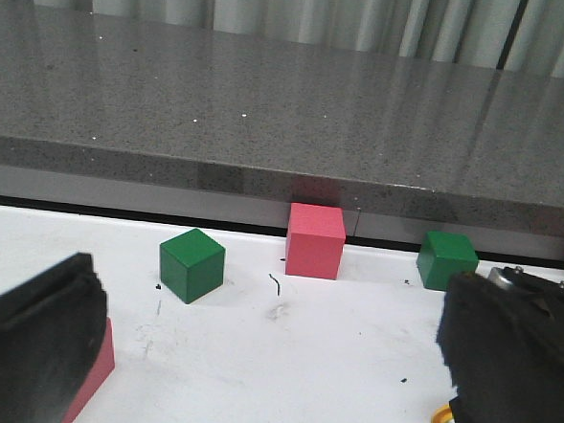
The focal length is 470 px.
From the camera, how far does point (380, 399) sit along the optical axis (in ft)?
1.37

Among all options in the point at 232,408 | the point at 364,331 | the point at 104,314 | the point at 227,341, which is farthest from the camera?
the point at 364,331

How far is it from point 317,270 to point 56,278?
45.8 centimetres

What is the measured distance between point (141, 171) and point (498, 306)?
516 millimetres

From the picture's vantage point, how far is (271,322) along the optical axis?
1.557 feet

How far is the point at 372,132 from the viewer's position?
67.2 cm

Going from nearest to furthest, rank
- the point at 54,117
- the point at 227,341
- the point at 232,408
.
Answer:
1. the point at 232,408
2. the point at 227,341
3. the point at 54,117

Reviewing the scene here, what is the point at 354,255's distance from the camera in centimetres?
58.1

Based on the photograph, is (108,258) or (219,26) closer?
(108,258)

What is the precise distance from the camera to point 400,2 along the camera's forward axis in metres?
1.06

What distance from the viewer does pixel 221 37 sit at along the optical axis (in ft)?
3.35

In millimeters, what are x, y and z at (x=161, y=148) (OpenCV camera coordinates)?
(-142, -74, 552)

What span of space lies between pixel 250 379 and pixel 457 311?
35.2cm

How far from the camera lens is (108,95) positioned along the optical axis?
0.67 m

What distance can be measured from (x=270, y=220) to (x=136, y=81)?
0.33 m

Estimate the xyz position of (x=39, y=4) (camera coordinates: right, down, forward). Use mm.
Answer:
(-548, -469, 1052)

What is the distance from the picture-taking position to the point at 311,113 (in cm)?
70.7

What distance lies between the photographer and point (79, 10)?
1.08m

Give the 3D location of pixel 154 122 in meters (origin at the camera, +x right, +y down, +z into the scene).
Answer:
(-0.166, -0.116, 0.610)

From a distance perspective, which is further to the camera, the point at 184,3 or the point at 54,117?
the point at 184,3

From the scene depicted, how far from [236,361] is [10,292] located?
0.38m

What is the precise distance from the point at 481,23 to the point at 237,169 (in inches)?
32.61

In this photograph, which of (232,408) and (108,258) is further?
(108,258)
